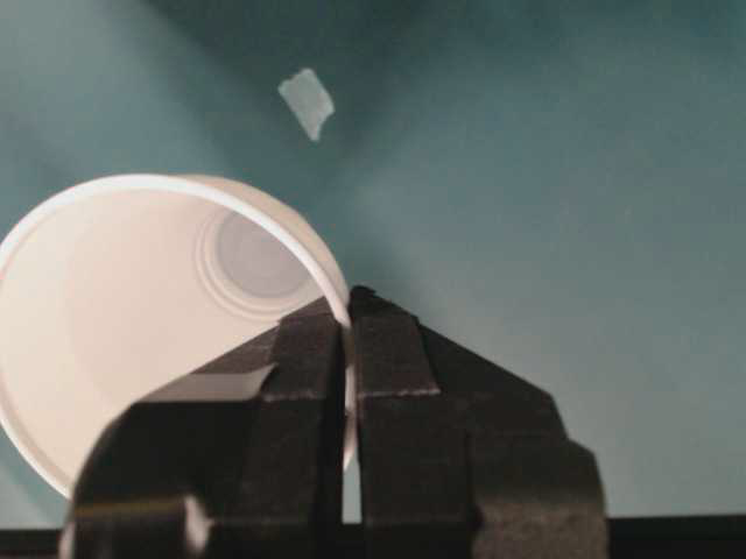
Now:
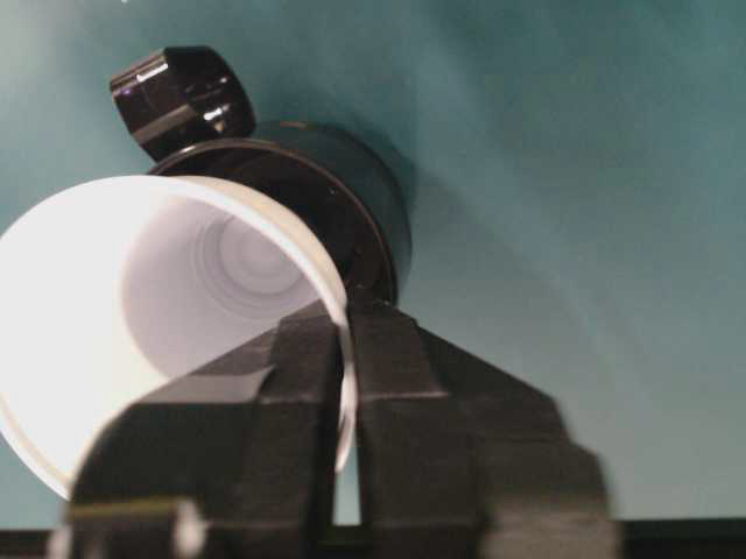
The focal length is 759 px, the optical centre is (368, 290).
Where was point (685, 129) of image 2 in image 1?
out of view
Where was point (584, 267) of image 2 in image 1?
out of view
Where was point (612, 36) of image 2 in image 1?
out of view
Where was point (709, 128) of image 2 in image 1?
out of view
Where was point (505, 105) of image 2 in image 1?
out of view
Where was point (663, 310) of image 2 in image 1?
out of view
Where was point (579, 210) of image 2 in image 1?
out of view
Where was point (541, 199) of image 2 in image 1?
out of view
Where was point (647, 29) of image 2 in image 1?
out of view
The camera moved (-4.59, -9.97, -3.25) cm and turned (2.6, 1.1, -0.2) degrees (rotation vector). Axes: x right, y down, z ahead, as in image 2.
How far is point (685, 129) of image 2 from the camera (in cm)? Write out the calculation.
Match in image 1: out of view, so can't triangulate
Estimated depth ≈ 22.7 cm
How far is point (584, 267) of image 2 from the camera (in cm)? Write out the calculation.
Match in image 1: out of view, so can't triangulate
Estimated depth ≈ 24.4 cm
